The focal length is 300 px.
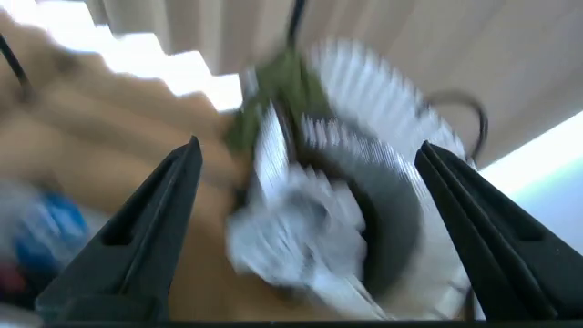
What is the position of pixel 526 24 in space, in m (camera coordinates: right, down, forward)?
(0.578, -0.339, 0.710)

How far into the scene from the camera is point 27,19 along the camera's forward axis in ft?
3.132

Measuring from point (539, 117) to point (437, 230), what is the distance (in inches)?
22.97

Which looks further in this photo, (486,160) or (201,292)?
(486,160)

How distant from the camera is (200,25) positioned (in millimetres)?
855

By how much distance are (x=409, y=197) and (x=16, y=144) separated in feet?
3.145

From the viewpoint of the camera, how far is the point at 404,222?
22.95 inches

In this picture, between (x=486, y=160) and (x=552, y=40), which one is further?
(x=486, y=160)

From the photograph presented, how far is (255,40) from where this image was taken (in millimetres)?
853

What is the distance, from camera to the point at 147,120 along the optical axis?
87.7 centimetres

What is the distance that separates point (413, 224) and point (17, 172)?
92.1 cm

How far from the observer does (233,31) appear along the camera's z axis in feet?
2.755

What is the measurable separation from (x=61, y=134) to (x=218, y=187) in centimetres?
44.8

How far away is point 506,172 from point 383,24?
557 millimetres

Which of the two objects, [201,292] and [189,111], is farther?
[189,111]

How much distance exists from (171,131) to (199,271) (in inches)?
16.43

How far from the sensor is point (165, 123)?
34.86 inches

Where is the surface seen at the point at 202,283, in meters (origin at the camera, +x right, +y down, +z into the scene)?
(-0.200, 0.277, 0.678)

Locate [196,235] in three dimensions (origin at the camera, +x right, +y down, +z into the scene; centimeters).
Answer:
(-23.1, 17.9, 73.1)

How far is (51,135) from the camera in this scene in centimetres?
78.4

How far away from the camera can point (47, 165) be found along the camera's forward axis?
743 mm
